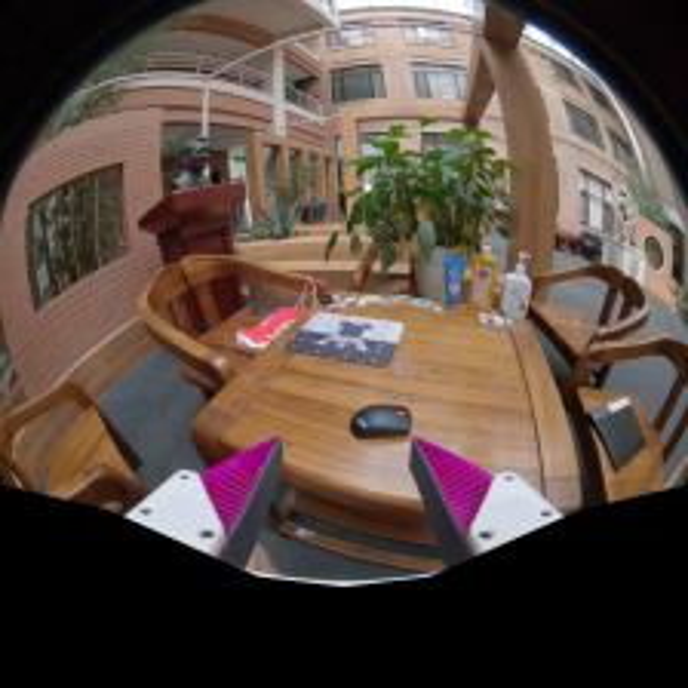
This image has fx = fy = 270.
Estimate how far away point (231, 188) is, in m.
1.455
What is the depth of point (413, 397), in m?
0.465
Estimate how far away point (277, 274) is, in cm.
113.5
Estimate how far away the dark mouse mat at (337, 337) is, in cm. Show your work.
Real size ~ 23.9 cm
Endpoints: (300, 333), (395, 344)
Size in the image = sqrt((395 - 300)**2 + (344 - 333)**2) = 96 px
Depth = focal length * real size / size in the image = 270 * 23.9 / 96 = 67.2 cm
